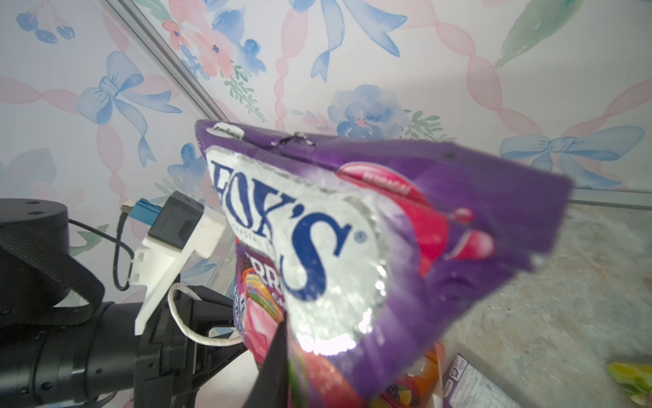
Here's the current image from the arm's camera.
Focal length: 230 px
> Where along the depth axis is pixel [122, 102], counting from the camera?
around 0.472 m
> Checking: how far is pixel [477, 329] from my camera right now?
around 0.341 m
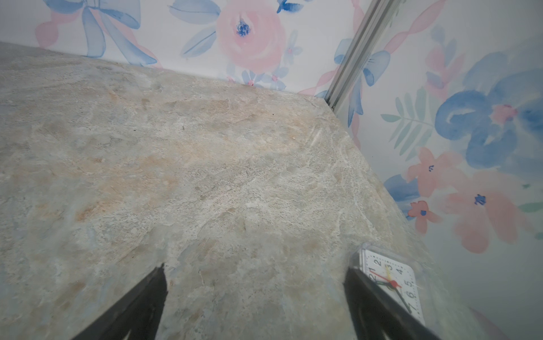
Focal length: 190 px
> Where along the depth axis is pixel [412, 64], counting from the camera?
around 0.328 m
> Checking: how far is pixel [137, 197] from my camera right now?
around 0.194 m
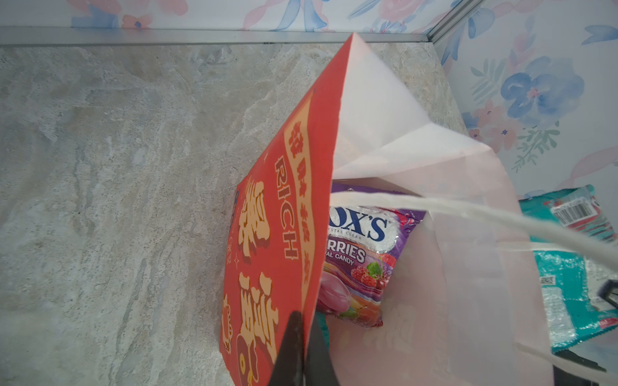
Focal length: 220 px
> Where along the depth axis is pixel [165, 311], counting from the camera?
around 0.261 m
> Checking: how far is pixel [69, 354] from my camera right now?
around 0.219 m
